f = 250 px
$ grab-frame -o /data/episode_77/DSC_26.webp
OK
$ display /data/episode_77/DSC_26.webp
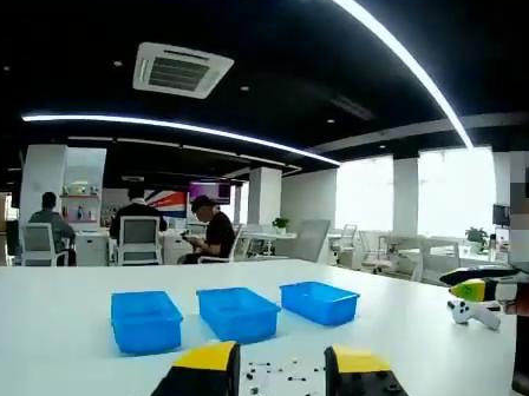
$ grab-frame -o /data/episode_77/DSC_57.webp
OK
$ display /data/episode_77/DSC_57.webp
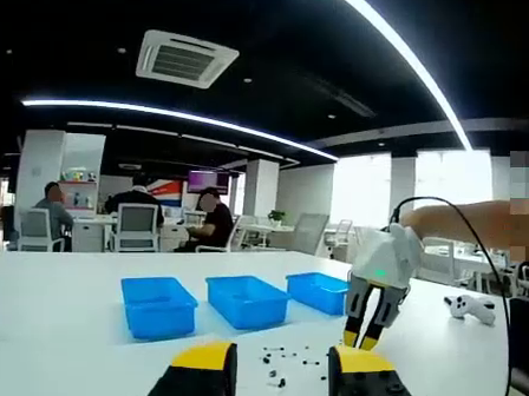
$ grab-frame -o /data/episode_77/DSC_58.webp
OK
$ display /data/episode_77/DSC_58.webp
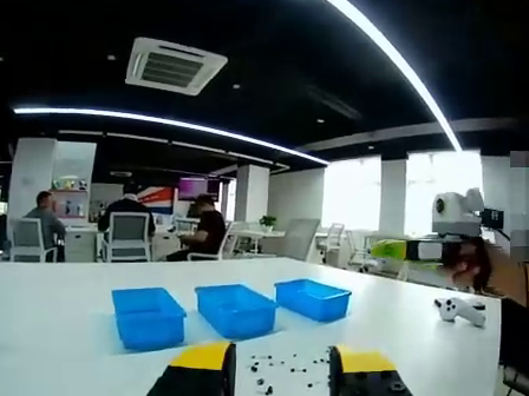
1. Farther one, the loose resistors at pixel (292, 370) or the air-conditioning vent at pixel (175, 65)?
The air-conditioning vent
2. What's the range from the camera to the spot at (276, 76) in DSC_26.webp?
261 centimeters
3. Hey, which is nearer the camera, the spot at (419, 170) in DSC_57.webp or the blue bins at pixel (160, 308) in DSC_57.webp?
The blue bins at pixel (160, 308) in DSC_57.webp
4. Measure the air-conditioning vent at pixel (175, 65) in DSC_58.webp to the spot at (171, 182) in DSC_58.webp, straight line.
336 centimeters
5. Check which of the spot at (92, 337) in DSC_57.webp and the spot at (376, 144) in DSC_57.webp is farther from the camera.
The spot at (376, 144) in DSC_57.webp
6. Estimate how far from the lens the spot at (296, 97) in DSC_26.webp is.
306 centimeters
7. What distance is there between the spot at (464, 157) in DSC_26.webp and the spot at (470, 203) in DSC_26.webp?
77 centimeters
